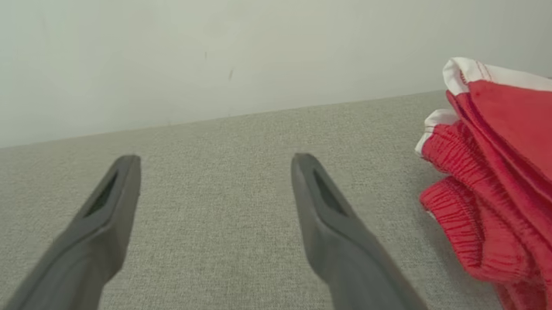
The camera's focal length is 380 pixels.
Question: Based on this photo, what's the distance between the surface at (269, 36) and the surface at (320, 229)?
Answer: approx. 46.9 cm

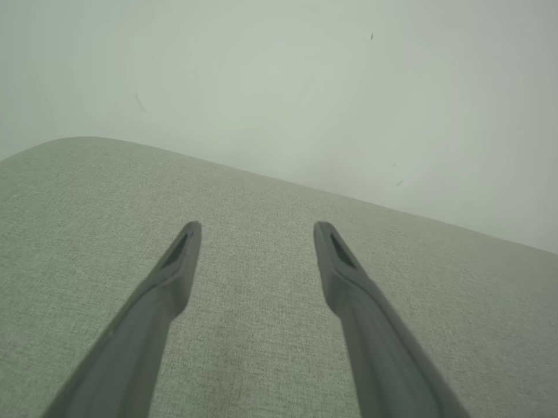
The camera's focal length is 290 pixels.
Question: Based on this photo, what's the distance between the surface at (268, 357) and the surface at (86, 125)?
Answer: approx. 59.4 cm

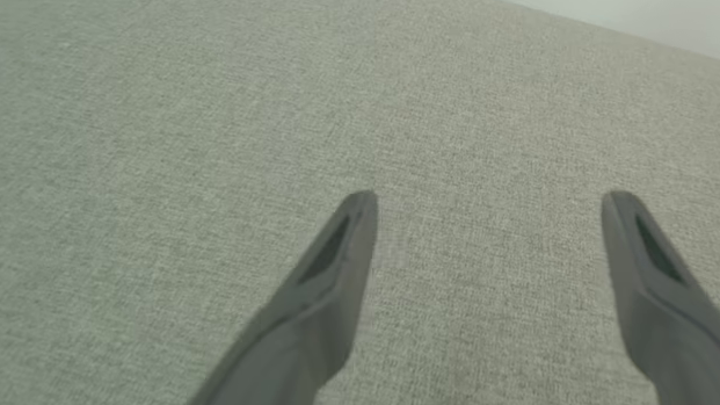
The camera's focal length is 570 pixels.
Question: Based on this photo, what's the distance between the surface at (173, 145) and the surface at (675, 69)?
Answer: approx. 29.6 cm

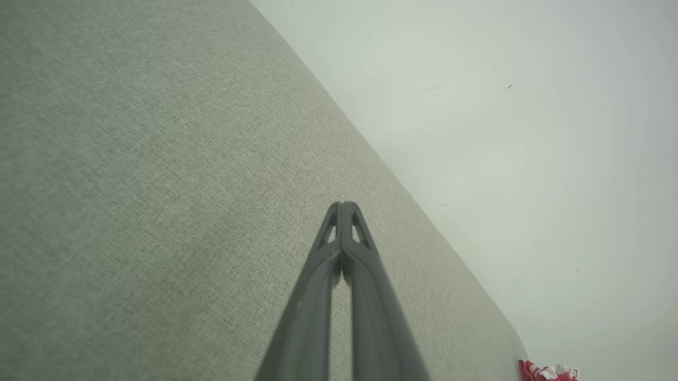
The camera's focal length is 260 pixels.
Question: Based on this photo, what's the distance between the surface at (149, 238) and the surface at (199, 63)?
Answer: approx. 14.7 cm

